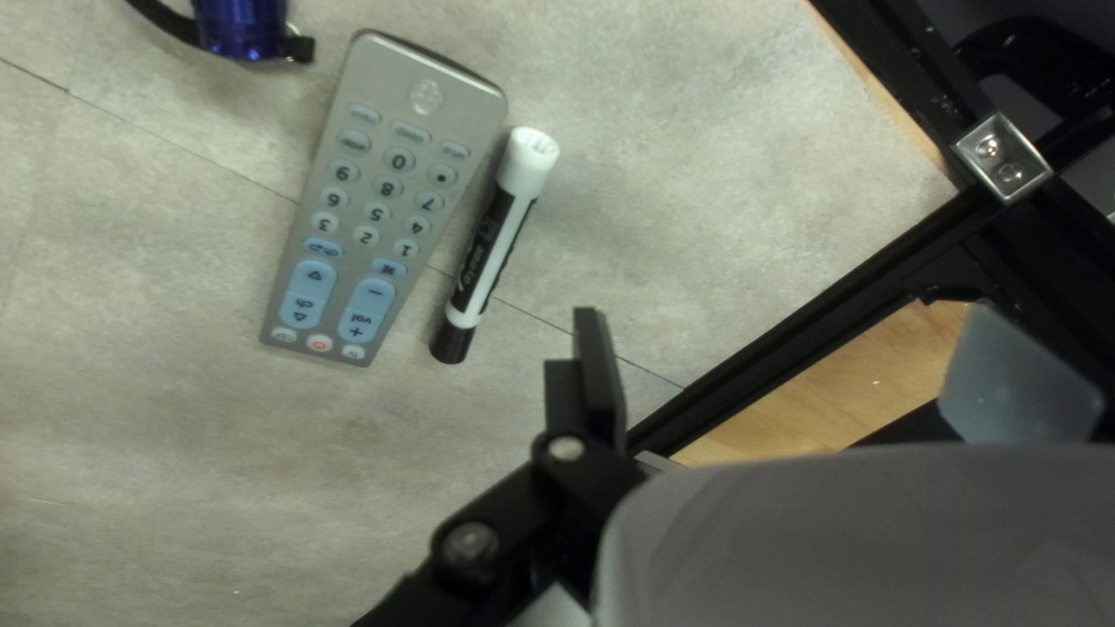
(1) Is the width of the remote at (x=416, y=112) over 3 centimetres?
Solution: yes
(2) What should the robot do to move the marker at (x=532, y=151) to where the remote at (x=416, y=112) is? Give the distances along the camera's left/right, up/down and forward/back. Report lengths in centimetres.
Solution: left: 3.4; up: 0.5; back: 2.7
